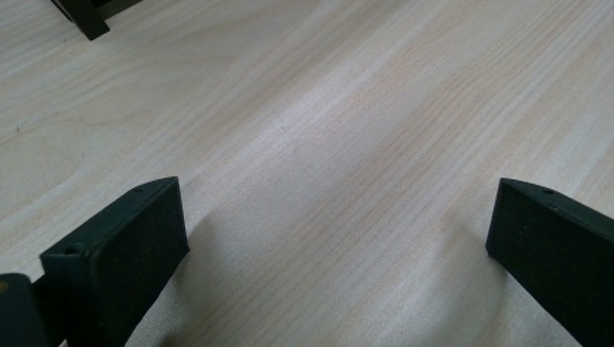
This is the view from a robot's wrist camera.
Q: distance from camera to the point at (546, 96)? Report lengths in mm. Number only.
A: 169
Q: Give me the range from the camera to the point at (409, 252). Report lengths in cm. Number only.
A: 13.3
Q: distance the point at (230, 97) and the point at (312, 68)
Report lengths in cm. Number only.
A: 4.9
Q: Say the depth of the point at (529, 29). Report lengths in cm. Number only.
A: 18.9
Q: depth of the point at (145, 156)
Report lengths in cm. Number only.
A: 15.7
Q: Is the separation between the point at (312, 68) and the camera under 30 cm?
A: Yes.
